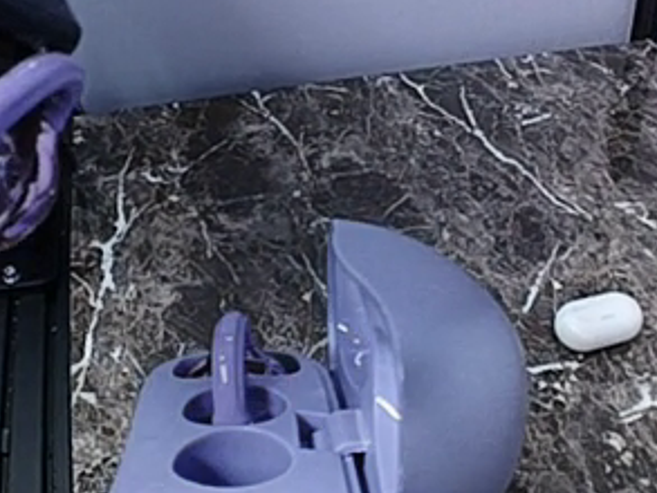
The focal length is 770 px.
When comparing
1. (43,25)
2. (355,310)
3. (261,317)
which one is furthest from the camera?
(261,317)

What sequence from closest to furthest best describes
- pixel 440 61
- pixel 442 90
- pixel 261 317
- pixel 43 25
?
pixel 43 25 → pixel 261 317 → pixel 442 90 → pixel 440 61

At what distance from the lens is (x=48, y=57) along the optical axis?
70 mm

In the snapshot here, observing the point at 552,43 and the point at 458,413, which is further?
the point at 552,43

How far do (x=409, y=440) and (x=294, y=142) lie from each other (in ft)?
2.155

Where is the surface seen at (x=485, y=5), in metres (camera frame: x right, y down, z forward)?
(0.189, -0.278, 0.862)

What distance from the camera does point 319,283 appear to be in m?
0.572

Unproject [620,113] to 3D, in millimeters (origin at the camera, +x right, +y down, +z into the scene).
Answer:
(307, -130, 758)

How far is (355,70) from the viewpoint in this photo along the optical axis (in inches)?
34.16

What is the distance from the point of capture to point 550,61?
847 mm

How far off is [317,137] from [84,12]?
0.904ft

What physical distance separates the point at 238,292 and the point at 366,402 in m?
0.484

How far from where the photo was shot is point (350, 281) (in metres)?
0.091

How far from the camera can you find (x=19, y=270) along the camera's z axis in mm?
560

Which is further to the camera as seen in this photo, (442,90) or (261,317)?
(442,90)

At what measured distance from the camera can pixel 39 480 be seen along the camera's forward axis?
1.404ft

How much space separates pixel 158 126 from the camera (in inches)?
29.08

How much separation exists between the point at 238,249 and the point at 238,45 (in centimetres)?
30.3

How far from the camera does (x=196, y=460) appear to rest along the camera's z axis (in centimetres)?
8.6

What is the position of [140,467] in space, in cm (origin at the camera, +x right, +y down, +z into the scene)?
(-2.1, 2.5, 8.3)

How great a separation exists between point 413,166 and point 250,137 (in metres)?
0.158

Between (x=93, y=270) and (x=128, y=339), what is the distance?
82 mm

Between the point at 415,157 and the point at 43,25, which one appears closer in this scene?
the point at 43,25
